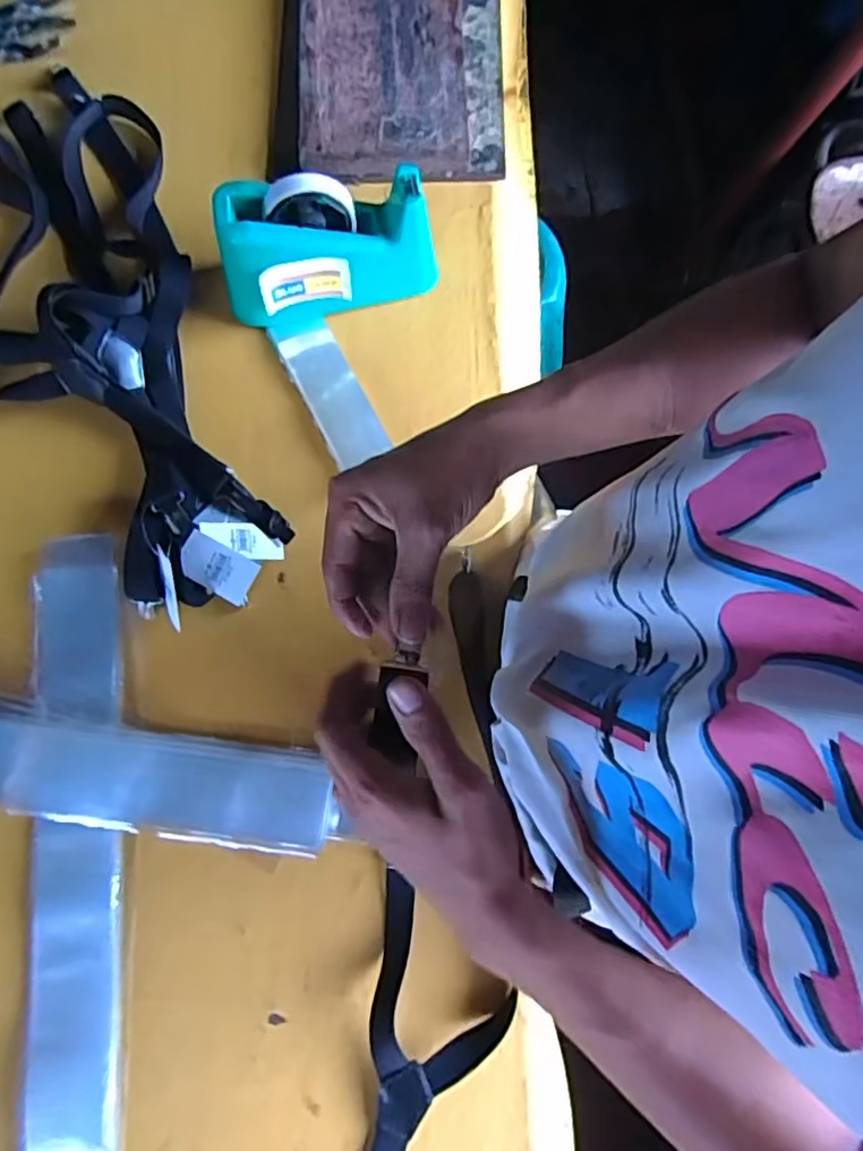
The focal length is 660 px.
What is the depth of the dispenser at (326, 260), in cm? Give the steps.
Edge pixels: (220, 260), (430, 223)
Physical size ≈ 20.2 cm
Apparent size = √((430 - 220)² + (260 - 223)²) = 213 px
Depth = focal length · physical size / apparent size = 660 · 20.2 / 213 = 62.6 cm
